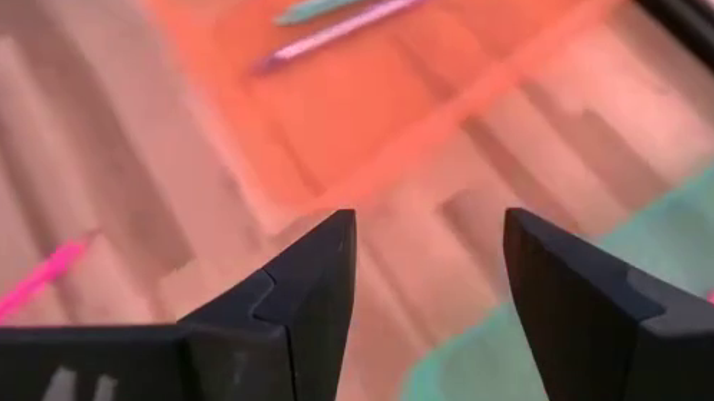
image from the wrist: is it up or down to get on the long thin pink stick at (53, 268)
Down
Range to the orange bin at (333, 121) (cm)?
30.1 centimetres
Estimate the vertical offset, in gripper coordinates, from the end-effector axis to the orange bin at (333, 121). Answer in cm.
Down: 3.3 centimetres
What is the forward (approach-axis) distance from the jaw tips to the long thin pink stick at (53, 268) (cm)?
15.0 centimetres
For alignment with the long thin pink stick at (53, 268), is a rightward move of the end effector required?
No
